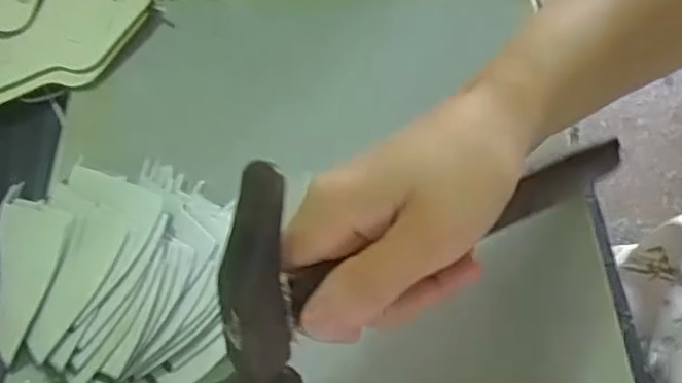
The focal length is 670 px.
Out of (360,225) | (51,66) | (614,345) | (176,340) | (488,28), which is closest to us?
(360,225)

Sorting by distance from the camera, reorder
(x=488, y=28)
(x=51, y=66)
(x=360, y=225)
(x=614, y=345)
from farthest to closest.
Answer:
1. (x=488, y=28)
2. (x=51, y=66)
3. (x=614, y=345)
4. (x=360, y=225)

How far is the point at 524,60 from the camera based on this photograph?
26.6cm

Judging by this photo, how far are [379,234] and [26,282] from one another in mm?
182

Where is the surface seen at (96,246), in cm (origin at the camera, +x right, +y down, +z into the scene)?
(-11.6, 2.6, 31.3)

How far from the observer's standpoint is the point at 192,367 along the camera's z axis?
11.47 inches

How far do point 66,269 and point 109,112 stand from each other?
0.117 meters

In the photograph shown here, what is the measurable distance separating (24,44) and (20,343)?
0.199 m

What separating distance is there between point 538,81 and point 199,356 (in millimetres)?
182

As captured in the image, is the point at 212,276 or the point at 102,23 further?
the point at 102,23

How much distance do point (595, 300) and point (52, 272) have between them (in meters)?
0.267

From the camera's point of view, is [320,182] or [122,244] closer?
[320,182]

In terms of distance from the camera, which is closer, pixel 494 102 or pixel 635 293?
pixel 494 102

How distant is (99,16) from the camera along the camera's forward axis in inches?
16.18

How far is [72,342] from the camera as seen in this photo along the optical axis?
0.943 ft

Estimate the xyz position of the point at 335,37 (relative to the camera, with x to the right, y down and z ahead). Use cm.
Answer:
(-0.4, -10.5, 46.1)

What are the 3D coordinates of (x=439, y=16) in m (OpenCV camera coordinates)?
(0.066, -0.117, 0.459)

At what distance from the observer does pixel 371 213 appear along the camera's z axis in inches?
9.47

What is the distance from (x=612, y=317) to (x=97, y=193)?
0.265 meters

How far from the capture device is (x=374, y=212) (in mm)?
240

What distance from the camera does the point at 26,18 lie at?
1.371 feet

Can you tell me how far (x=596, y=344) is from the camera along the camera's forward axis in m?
0.343

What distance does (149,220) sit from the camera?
313mm
